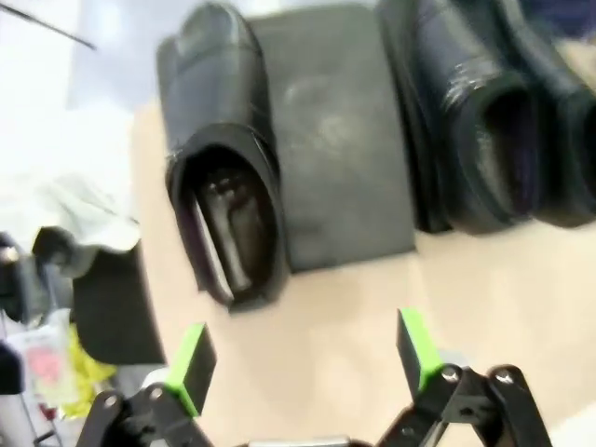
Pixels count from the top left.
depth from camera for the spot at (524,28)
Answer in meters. 0.239 m.
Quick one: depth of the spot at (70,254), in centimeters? 83.2 cm.
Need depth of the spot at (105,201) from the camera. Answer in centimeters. 71.5 cm.
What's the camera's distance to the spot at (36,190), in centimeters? 60.2 cm.
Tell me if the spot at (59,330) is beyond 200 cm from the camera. No.
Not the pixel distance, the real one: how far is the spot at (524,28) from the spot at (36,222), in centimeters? 98.5 cm.
